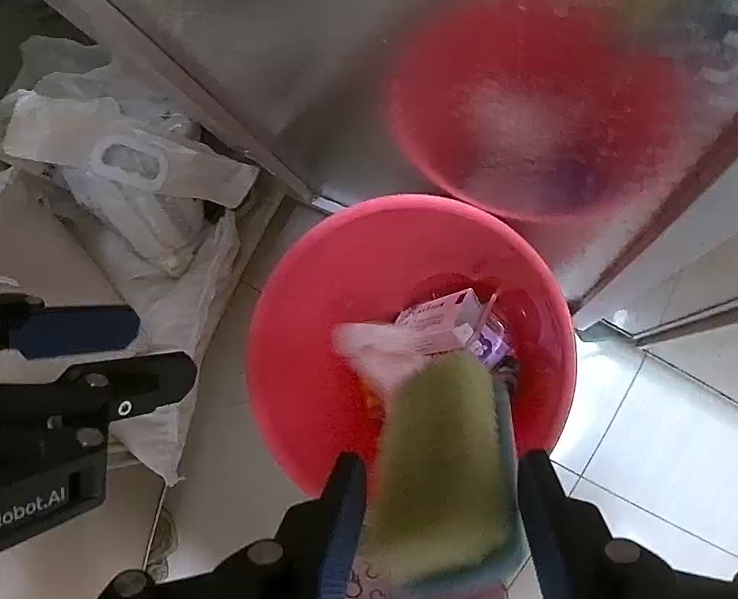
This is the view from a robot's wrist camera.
The camera is separated from the spot at pixel [457, 494] by 10.5 cm.
For the spot at pixel [450, 472] versus the spot at pixel [592, 568], closer to the camera is the spot at pixel [592, 568].
Between the spot at pixel [418, 526] and the spot at pixel [664, 471], the one that comes first in depth is the spot at pixel [418, 526].
Seen from the camera, of the spot at pixel [683, 586] and the spot at pixel [389, 515] the further one is the spot at pixel [389, 515].
